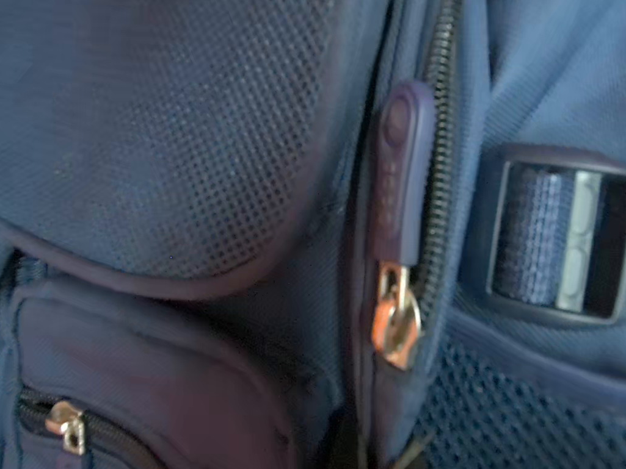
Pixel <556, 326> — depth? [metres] 0.080 metres
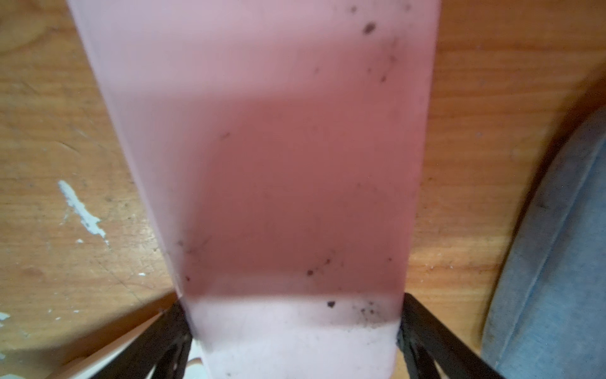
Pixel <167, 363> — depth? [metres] 0.079 metres
